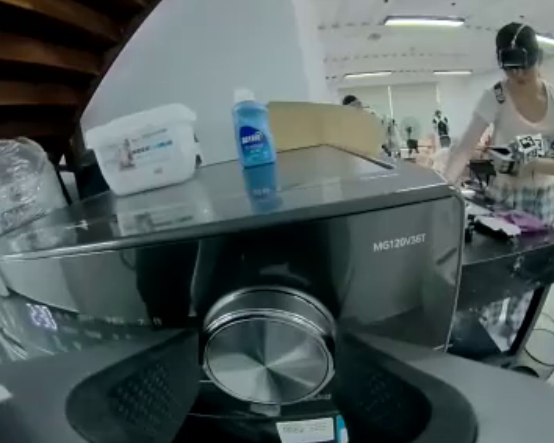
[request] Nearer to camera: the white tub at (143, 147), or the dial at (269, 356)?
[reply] The dial.
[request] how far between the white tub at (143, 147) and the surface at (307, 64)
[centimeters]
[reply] 141.5 cm.
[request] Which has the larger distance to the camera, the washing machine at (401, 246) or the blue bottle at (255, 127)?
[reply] The blue bottle.
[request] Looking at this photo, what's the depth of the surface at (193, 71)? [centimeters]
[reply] 131.8 cm.
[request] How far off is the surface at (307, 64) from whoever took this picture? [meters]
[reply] 1.325 m.
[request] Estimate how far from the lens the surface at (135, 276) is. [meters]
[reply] 0.108 m.
